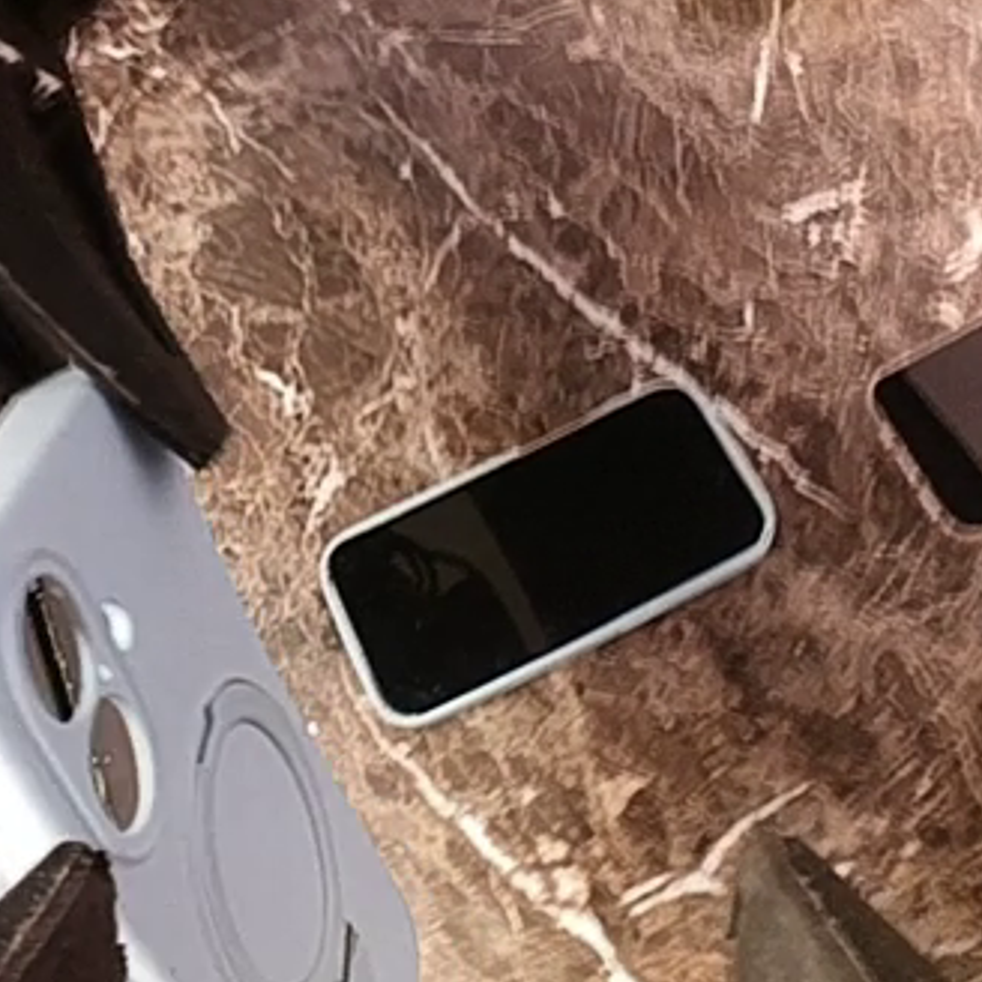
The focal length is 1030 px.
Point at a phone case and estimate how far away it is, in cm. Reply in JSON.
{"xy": [746, 558], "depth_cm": 33.0}
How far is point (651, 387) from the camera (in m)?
0.381
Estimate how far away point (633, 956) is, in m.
0.288
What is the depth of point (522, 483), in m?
0.359
